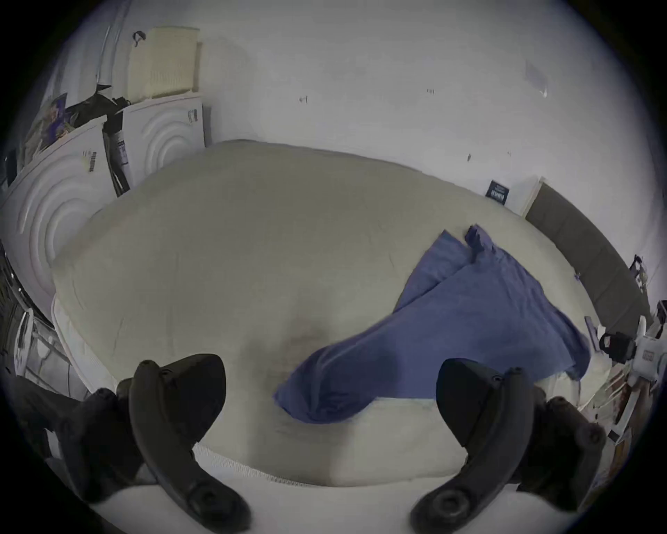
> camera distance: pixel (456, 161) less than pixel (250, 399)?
no
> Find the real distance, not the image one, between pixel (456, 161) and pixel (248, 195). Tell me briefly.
A string stretched from pixel (456, 161) to pixel (248, 195) would measure 111.2 cm.
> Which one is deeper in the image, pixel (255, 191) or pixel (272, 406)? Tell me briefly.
Of pixel (272, 406) and pixel (255, 191), the one with the larger depth is pixel (255, 191).
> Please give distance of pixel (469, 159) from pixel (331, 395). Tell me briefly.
Pixel (331, 395) lies at a distance from pixel (469, 159) of about 129.4 cm.
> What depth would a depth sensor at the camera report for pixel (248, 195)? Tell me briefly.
The range from the camera to pixel (248, 195) is 42.6 cm.
